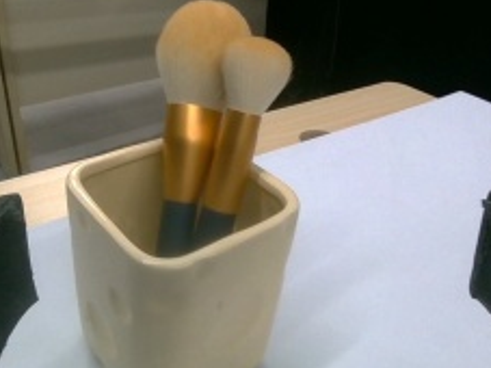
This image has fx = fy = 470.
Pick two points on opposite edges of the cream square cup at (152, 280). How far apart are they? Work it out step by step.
Real span ≈ 9.4 cm
Edges: (75, 263), (273, 309)
Apparent span = √((273 − 75)² + (309 − 263)²) = 203 px
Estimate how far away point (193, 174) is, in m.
0.219
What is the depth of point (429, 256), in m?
0.344
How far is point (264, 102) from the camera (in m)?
0.202
